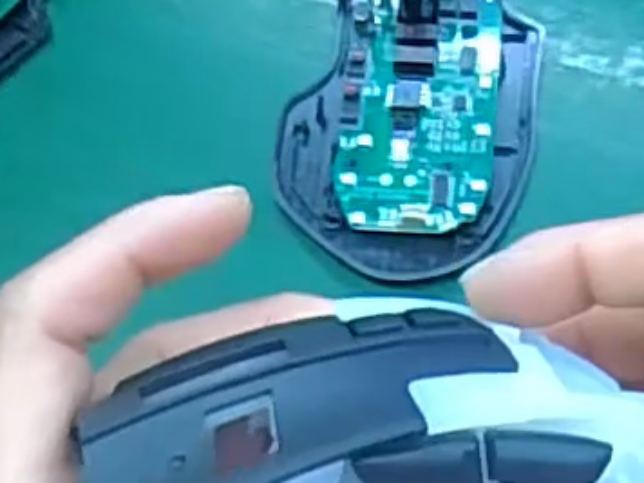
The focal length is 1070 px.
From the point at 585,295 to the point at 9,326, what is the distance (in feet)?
0.31

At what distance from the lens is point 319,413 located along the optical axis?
0.16 meters

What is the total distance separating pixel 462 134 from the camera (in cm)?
31.4

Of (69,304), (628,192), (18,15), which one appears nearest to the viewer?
(69,304)

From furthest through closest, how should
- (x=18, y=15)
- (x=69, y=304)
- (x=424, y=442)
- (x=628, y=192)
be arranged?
(x=18, y=15) > (x=628, y=192) > (x=69, y=304) > (x=424, y=442)

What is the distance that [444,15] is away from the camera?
332 millimetres

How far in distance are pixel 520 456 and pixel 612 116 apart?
19.2 cm

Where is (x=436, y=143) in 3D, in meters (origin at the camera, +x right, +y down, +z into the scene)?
(0.034, -0.029, 0.313)

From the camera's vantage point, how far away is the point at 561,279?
7.18 inches

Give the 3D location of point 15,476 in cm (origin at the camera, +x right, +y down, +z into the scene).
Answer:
(-4.5, 3.4, 16.3)

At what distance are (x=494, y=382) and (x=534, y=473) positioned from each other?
0.01 meters

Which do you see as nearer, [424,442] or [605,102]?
[424,442]

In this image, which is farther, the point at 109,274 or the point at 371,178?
the point at 371,178

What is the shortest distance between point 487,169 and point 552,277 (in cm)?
12.9

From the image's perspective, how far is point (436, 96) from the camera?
0.32 metres

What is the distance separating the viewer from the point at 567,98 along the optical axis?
32.5 cm

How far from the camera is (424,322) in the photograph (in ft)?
0.56

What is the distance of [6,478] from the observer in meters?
0.16

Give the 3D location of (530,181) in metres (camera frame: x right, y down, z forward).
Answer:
(0.061, -0.017, 0.308)

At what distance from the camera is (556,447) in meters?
0.15

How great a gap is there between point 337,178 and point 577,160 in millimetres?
72

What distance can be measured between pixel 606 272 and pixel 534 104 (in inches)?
6.07

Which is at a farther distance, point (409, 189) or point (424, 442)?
point (409, 189)
